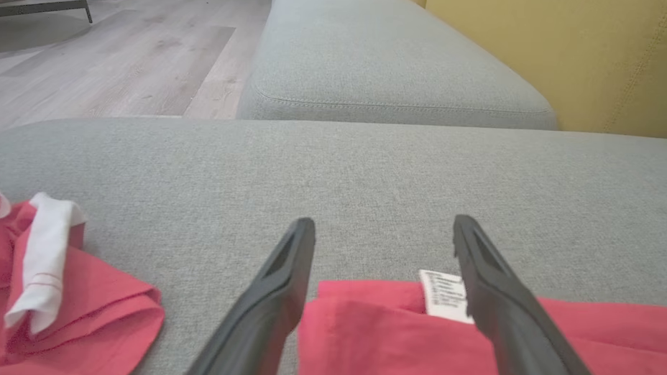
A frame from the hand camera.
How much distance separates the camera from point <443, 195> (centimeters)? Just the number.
26.6

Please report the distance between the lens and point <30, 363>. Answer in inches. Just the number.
5.8

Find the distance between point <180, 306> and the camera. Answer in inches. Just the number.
7.4

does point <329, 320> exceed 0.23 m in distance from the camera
no

